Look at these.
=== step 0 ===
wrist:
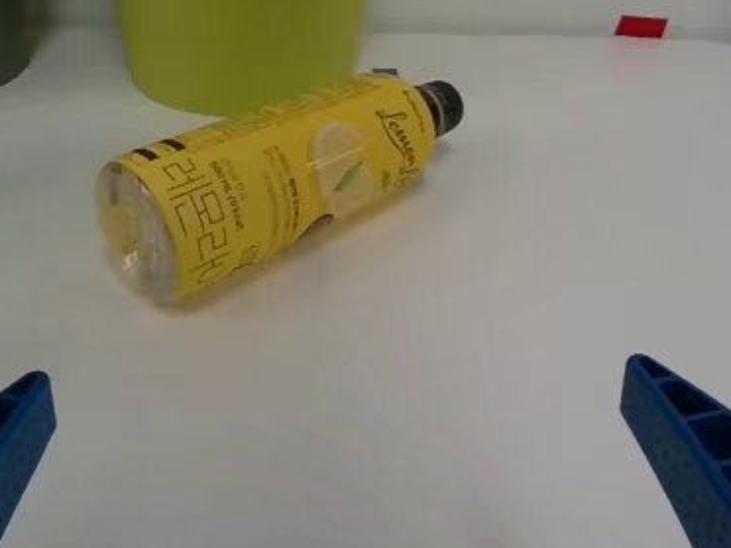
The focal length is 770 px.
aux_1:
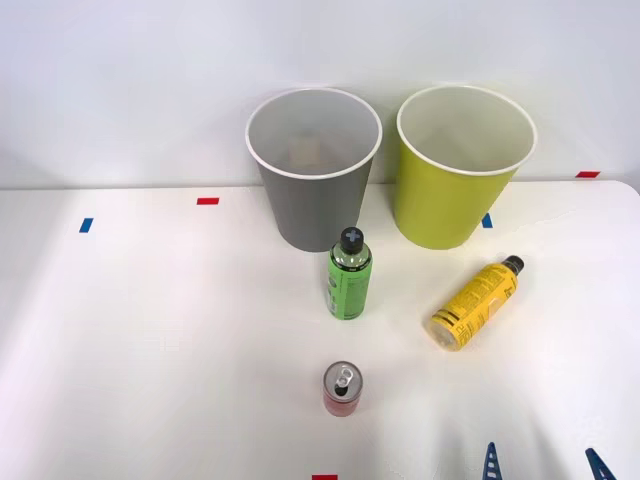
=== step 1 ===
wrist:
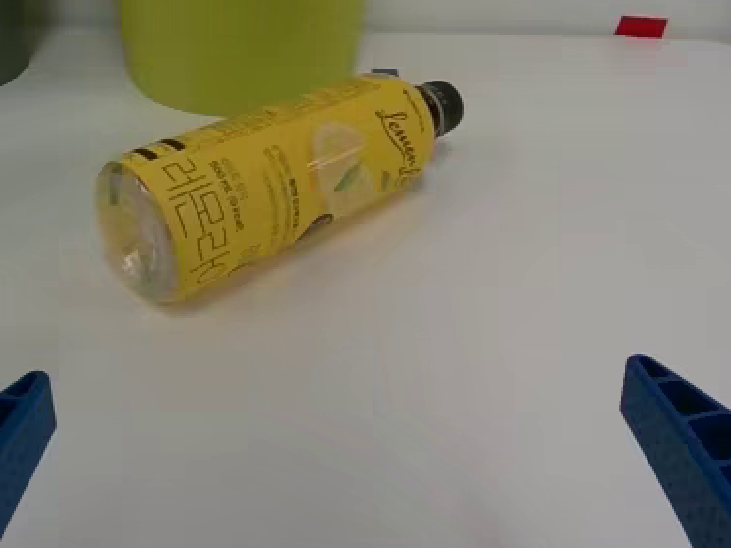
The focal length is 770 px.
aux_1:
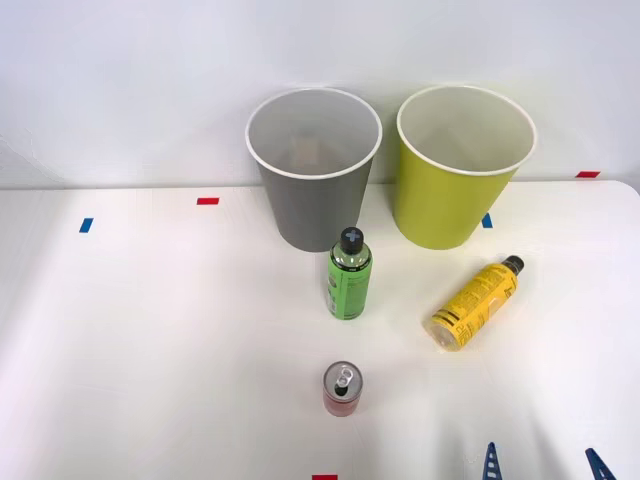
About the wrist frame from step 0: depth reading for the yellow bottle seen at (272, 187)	12.6 inches
